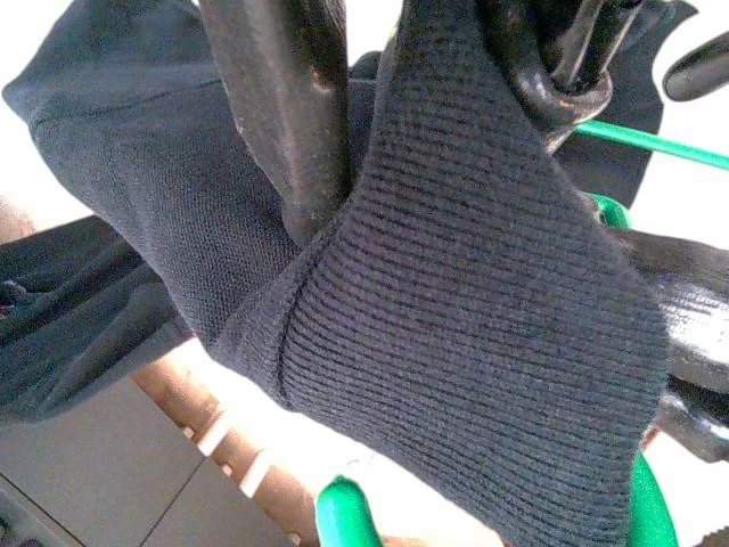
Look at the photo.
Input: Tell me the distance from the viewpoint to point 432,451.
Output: About 65 millimetres.
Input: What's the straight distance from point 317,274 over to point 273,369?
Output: About 17 millimetres.
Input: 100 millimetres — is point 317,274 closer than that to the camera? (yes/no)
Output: Yes.
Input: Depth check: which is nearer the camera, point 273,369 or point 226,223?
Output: Point 273,369.
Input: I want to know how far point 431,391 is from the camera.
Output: About 61 millimetres.
